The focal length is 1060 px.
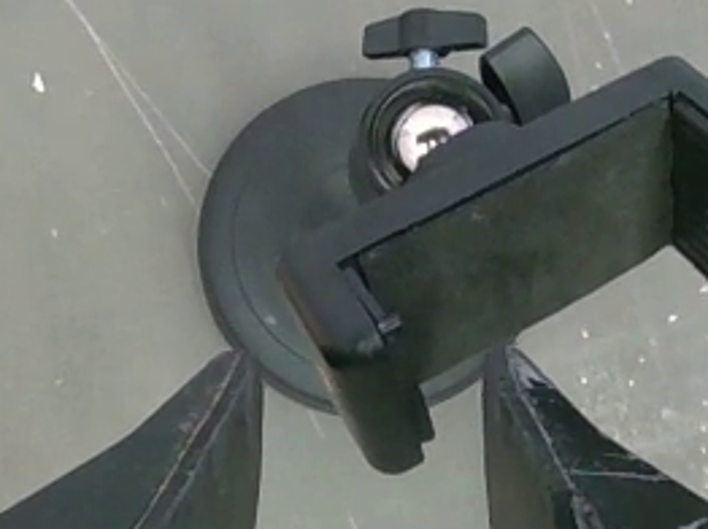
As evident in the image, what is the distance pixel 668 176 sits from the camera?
164mm

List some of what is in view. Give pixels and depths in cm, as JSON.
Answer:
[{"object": "stand", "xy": [528, 225], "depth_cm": 15.8}]

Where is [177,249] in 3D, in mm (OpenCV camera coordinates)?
(-59, -5, 351)

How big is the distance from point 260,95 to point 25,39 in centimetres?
8.3

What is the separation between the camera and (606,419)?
35.0cm

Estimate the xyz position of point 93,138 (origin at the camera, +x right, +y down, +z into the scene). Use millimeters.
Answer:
(-88, -42, 355)

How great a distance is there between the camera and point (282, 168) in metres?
0.34

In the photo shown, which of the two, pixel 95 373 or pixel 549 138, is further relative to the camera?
pixel 95 373

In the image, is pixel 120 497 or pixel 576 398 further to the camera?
pixel 576 398

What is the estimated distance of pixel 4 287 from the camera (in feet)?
1.13

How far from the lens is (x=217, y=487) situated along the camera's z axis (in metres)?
0.11

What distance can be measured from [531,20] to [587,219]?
226mm

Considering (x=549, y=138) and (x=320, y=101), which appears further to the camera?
(x=320, y=101)

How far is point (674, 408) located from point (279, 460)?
0.13m

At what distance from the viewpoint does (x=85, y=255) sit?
34.9cm

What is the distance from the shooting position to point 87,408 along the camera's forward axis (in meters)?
0.34

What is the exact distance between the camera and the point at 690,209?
0.16m

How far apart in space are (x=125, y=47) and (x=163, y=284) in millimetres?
84
